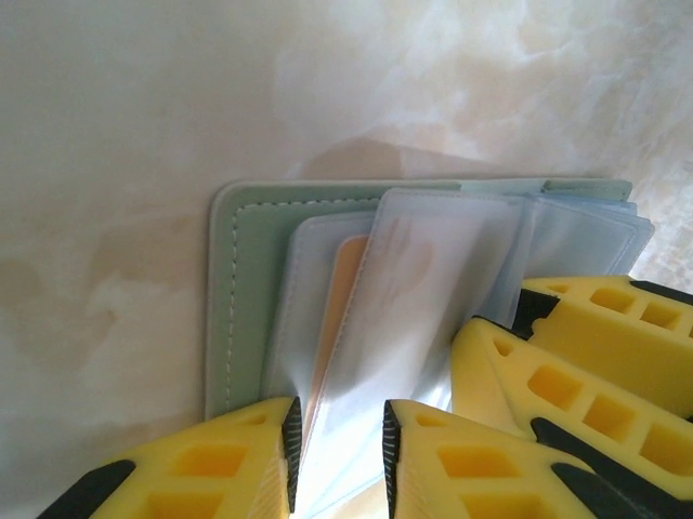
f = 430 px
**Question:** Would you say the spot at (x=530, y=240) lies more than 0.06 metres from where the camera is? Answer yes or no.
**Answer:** Yes

